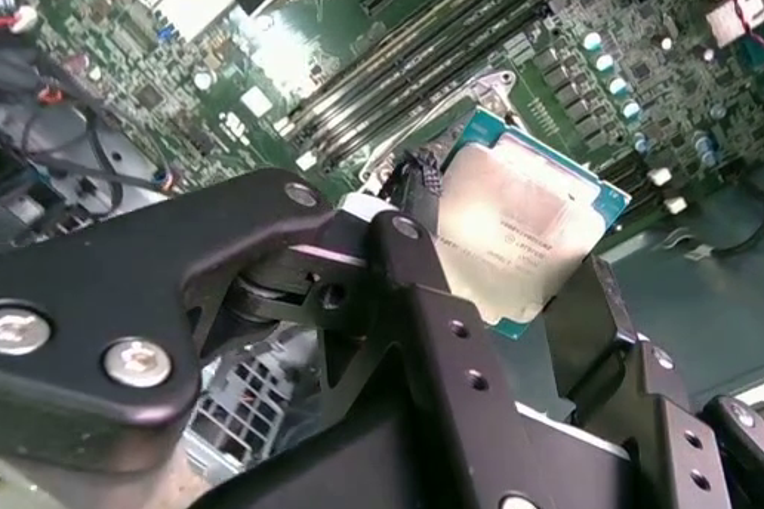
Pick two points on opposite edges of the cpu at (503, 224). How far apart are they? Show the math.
Actual span ~ 4.2 cm
Edge pixels: (441, 186), (575, 269)
Span in the image = sqrt((575 - 441)**2 + (269 - 186)**2) = 158 px
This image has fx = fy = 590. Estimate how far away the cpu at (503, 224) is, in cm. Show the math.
Distance from the camera = focal length * actual span / span in the image = 590 * 4.2 / 158 = 15.7 cm
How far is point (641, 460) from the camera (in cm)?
9.4
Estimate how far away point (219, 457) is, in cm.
35.0
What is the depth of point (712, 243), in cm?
30.3
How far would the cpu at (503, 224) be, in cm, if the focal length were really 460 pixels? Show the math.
Distance from the camera = focal length * actual span / span in the image = 460 * 4.2 / 158 = 12.2 cm
